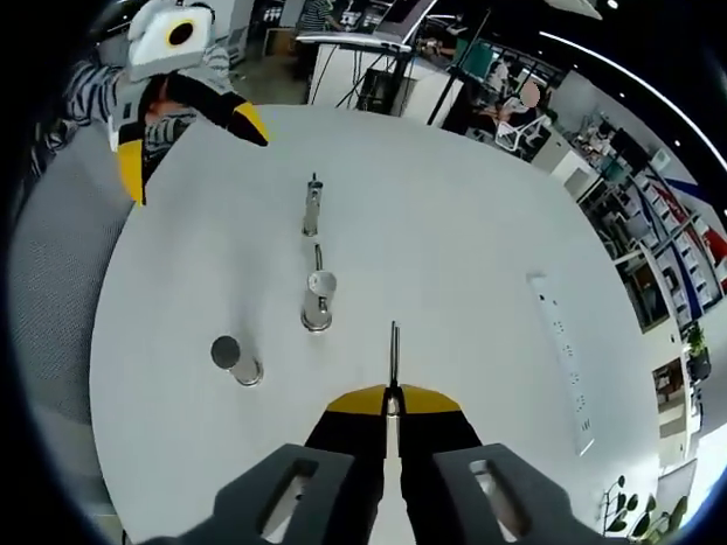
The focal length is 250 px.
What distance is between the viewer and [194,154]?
29.1 cm

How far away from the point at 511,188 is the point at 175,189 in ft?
2.063

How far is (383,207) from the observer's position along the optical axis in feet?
1.013

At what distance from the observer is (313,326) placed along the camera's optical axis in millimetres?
206

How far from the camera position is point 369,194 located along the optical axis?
0.317m

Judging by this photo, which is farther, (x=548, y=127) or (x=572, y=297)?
(x=548, y=127)

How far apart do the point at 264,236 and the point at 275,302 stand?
0.077 m

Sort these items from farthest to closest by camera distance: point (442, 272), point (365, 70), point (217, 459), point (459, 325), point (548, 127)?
point (548, 127) > point (365, 70) > point (442, 272) > point (459, 325) > point (217, 459)

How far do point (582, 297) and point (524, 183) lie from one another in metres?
0.332

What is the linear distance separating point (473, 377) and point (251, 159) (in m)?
0.394

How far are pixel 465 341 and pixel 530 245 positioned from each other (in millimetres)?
256

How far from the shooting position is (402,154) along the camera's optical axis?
402 millimetres

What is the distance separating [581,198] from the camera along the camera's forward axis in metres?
2.405

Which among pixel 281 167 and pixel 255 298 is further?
pixel 281 167

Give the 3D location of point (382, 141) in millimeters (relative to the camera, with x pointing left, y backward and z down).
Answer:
(-32, -411, -242)

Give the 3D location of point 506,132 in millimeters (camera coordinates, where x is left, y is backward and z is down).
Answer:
(-1297, -1742, -1317)

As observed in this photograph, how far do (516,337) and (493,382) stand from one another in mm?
71

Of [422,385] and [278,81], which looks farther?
[278,81]

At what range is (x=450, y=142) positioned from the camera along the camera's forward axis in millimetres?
500

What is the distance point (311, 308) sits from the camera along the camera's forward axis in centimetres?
18.5

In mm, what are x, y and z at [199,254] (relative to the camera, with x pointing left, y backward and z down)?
(168, -212, -19)

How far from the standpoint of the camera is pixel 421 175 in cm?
37.7

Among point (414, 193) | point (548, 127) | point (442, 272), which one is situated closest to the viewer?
point (442, 272)
